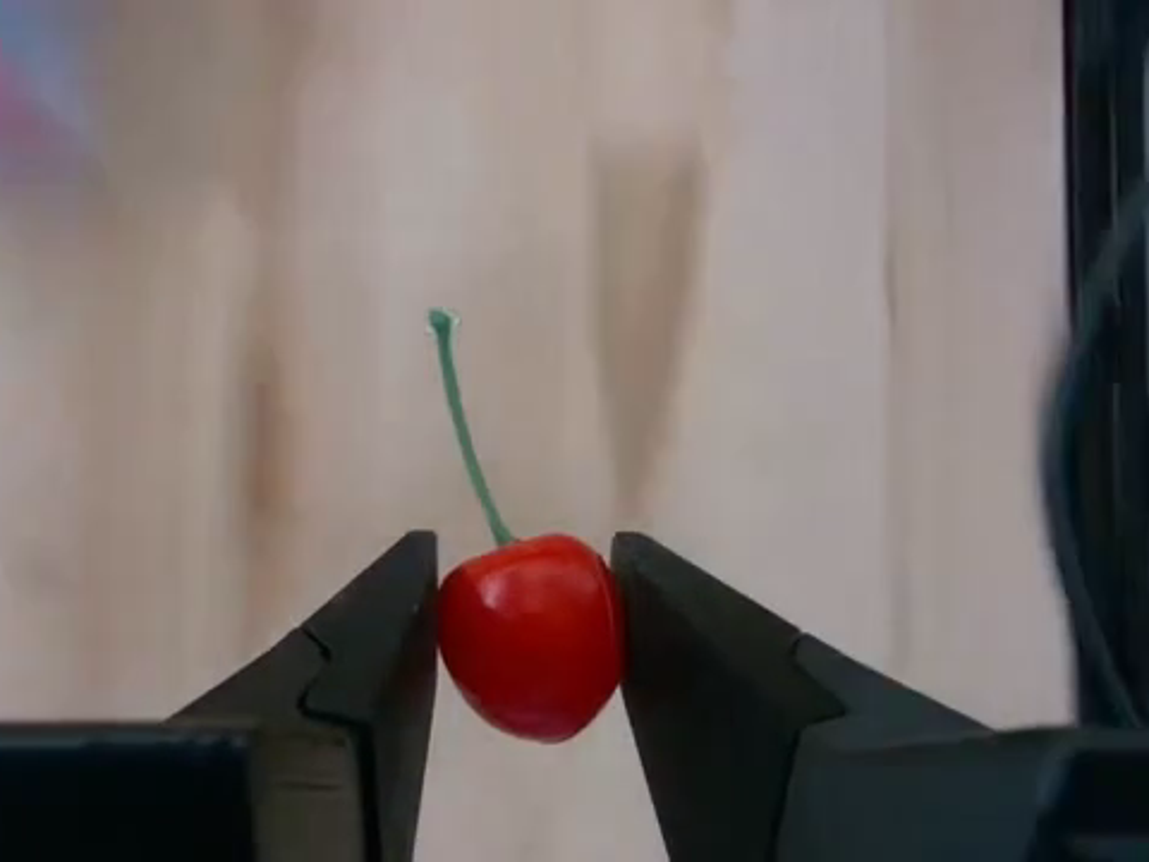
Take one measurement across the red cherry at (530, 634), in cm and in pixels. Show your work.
Physical span ≈ 2.4 cm
Edges: (530, 539), (530, 738)
Span in the image = 738 - 539 = 199 px
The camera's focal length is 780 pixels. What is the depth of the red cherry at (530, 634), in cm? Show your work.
Distance from the camera = focal length * physical span / span in the image = 780 * 2.4 / 199 = 9.4 cm
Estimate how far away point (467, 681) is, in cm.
9.6
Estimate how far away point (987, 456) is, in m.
0.208
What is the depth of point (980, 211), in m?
0.210
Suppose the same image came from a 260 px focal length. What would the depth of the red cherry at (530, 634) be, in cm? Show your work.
Distance from the camera = focal length * physical span / span in the image = 260 * 2.4 / 199 = 3.1 cm
